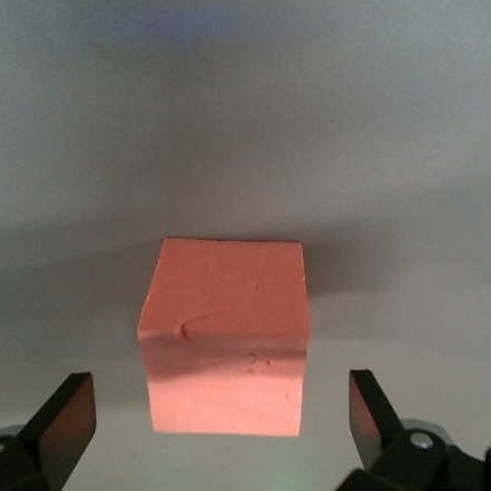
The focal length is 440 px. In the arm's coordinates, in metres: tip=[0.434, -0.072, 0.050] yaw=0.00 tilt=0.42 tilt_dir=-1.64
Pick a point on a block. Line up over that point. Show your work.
Block: pixel (224, 329)
Spot straight below the gripper: (223, 380)
Error right in the image ≈ 0.002 m
Error up in the image ≈ 0.024 m
Image right, in the arm's axes = (cos(yaw), sin(yaw)) = (cos(0.00), sin(0.00)) = (1.000, 0.000)
Image up, in the arm's axes = (-sin(yaw), cos(yaw)) = (0.000, 1.000)
Move = error right × image right + error up × image up = 0.002 × (1.000, 0.000) + 0.024 × (0.000, 1.000) = (0.002, 0.024) m
New position = tip + move = (0.434, -0.072) + (0.002, 0.024) = (0.436, -0.048) m
Distance to move = √(0.002² + 0.024²) = 0.024 m
Already lined up (within 0.02 m)? 0.024 ≥ 0.02, so no
